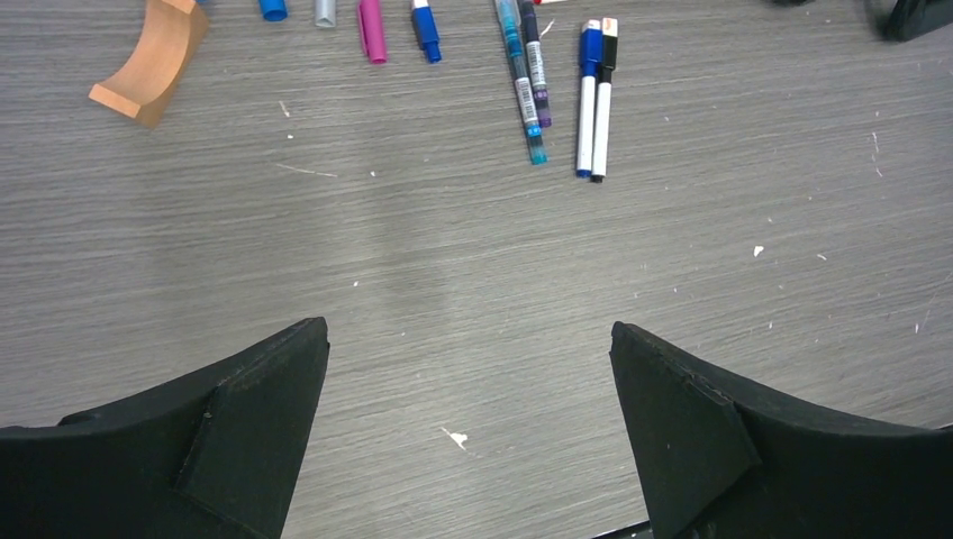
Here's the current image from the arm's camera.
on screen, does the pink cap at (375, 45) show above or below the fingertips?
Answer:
above
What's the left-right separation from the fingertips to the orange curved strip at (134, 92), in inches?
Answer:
7.5 inches left
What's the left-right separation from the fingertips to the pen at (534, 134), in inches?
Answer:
1.7 inches right
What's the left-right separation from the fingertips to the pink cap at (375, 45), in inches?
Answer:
2.4 inches left
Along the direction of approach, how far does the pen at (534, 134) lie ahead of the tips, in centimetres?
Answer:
20.7 centimetres
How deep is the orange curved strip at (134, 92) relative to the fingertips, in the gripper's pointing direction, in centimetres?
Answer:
16.9 centimetres
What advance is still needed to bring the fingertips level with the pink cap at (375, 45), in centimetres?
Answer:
22.7 centimetres
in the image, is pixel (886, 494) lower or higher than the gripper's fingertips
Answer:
lower
